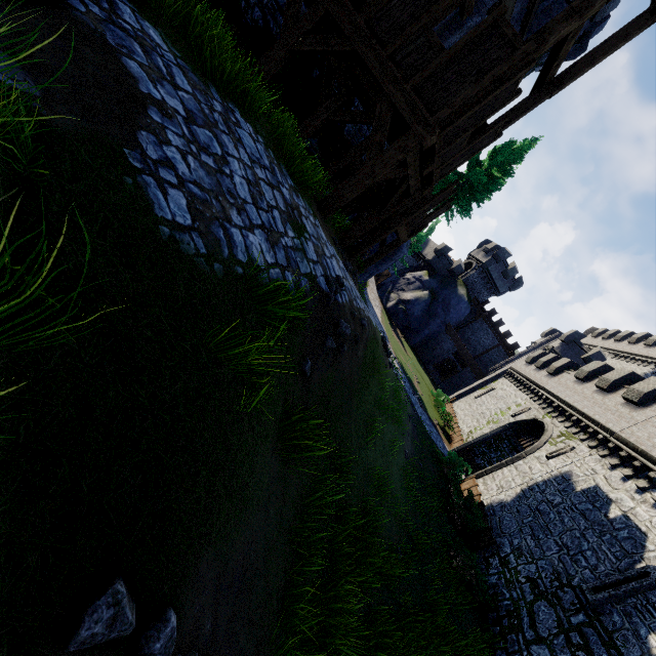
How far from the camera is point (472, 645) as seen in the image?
9.44m

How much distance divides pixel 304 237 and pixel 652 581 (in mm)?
14328

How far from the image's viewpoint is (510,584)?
12492 mm

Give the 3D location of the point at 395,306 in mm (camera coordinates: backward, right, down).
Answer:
(-42781, 8757, -2741)

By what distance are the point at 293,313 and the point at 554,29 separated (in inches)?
316

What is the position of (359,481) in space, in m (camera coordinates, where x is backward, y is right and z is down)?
(-6.81, 0.65, 3.18)

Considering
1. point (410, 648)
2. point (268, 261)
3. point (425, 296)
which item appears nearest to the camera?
point (268, 261)

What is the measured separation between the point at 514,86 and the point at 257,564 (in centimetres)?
978

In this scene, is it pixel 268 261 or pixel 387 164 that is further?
pixel 387 164

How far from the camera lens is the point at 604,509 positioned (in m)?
13.2

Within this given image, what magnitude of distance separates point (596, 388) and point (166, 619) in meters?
26.5

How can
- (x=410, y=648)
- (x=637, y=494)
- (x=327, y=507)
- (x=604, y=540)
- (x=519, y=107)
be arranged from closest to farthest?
(x=327, y=507), (x=410, y=648), (x=519, y=107), (x=604, y=540), (x=637, y=494)

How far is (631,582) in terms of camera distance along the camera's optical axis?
10117 millimetres

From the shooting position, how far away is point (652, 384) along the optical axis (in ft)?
56.2

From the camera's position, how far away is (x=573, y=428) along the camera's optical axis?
19.4m

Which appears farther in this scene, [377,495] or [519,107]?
[519,107]

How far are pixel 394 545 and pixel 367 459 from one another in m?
2.65

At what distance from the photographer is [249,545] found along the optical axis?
2.95 meters

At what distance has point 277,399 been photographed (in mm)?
3512

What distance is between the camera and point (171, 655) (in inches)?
76.0

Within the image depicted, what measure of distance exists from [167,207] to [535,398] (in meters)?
29.7

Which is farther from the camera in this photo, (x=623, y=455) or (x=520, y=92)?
(x=623, y=455)

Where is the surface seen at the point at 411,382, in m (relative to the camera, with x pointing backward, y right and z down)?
(-27.42, 6.98, 4.58)
